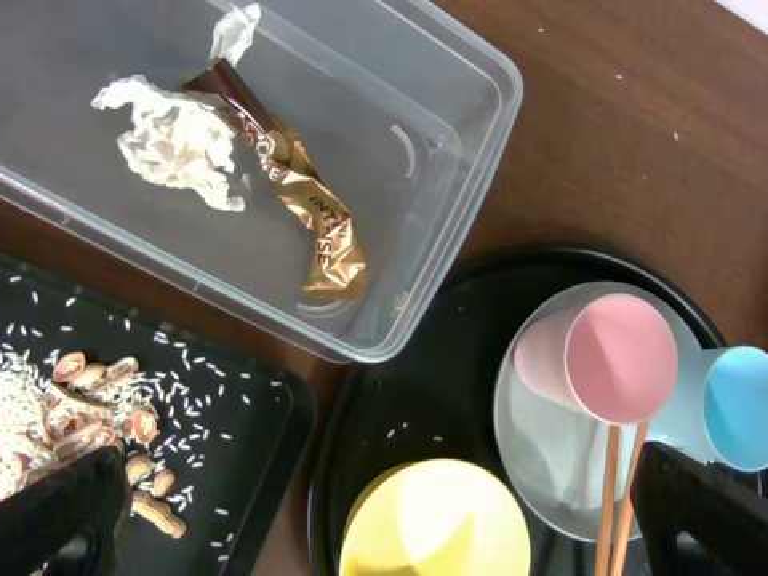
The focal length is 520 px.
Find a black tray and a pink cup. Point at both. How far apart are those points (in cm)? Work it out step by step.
Black tray: at (244, 477), depth ≈ 32.6 cm
Pink cup: at (596, 359), depth ≈ 32.0 cm
Gap across the image ≈ 23.2 cm
Depth gap = 32.6 − 32.0 = 0.6 cm
Straight-line distance = √(gap across the image² + depth gap²) = √(23.2² + 0.6²) = 23.2 cm
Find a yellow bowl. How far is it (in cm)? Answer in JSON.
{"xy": [436, 519], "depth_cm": 35.0}
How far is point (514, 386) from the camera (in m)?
0.377
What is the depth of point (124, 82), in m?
0.282
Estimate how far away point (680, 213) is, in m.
0.443
